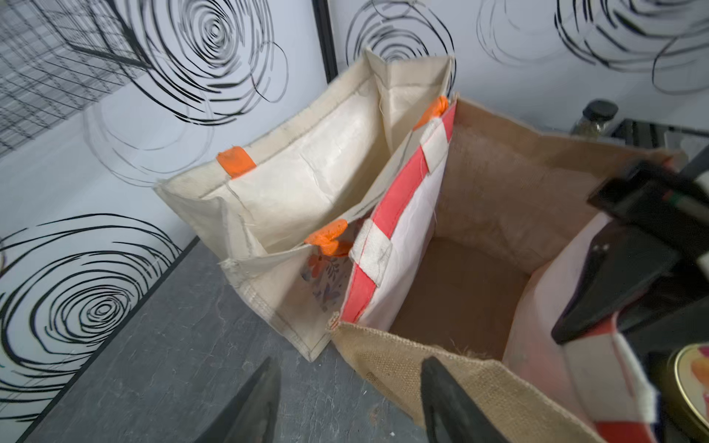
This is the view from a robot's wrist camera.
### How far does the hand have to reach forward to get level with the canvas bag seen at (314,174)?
Around 28.5 cm forward.

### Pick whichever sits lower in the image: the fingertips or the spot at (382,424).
In the image, the spot at (382,424) appears lower than the fingertips.

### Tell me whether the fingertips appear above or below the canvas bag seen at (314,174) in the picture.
The fingertips appear below the canvas bag seen at (314,174) in the picture.

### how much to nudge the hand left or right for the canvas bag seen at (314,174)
Maybe 5.4 cm to the left.

